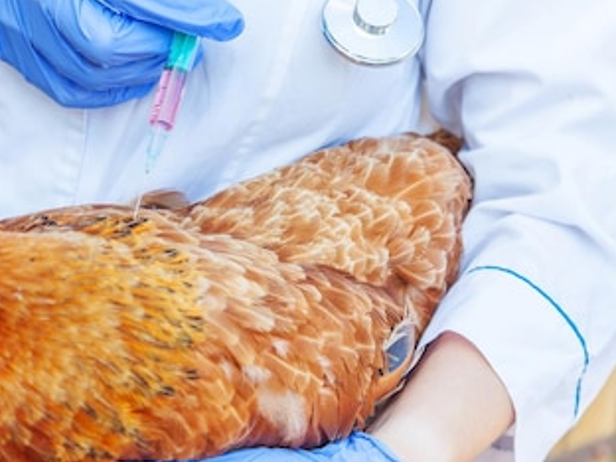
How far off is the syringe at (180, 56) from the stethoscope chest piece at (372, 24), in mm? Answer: 91 millimeters.
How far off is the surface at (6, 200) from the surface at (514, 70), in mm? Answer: 255 millimeters.
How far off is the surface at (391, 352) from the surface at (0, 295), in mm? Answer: 196 millimeters.
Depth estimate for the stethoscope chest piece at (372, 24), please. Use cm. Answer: 86.8 centimeters.
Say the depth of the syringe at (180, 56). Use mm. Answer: 894 millimeters.
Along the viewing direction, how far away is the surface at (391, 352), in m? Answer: 0.891 meters.
